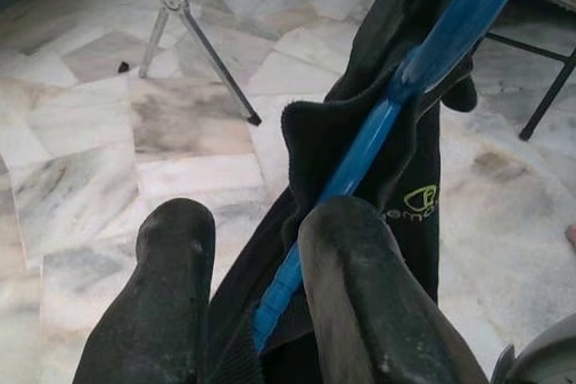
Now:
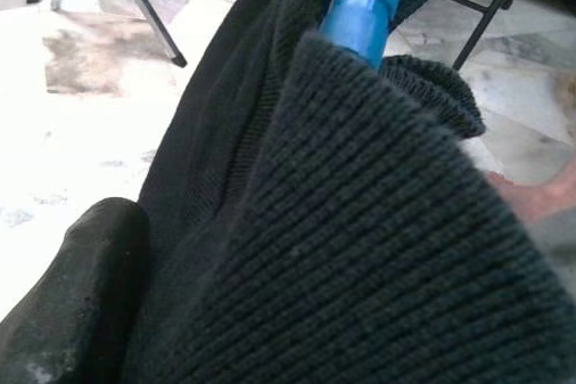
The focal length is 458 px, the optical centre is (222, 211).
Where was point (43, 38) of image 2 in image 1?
[132, 103]
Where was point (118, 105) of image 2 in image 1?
[199, 163]
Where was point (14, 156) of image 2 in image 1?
[106, 211]
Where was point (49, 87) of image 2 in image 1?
[137, 147]
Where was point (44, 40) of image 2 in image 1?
[133, 105]
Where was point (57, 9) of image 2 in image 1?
[144, 76]
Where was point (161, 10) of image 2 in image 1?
[237, 73]
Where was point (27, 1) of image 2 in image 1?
[119, 71]
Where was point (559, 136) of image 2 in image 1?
out of view
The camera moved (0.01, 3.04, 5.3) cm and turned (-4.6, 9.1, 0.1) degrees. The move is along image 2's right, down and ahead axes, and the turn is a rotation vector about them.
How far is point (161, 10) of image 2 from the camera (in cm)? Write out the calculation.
In image 1: (237, 73)
Lens distortion: small
Corrected for the turn = (237, 73) rotated by (4.6, -9.1, -0.1) degrees = (163, 31)
Shift in y = 31 − 10 = 21 px
Pixels from centre = 31 − 211 = -180 px
Depth = (focal length × move down − pixels from centre × move ahead) / shift = (458 × 3.04 − (-180) × 5.3) / 21 = (1392.32 − (-954)) / 21 = 2346.32 / 21 = 111.7 cm
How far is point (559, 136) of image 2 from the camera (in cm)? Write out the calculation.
In image 1: out of view, so can't triangulate
Estimated depth ≈ 97.7 cm
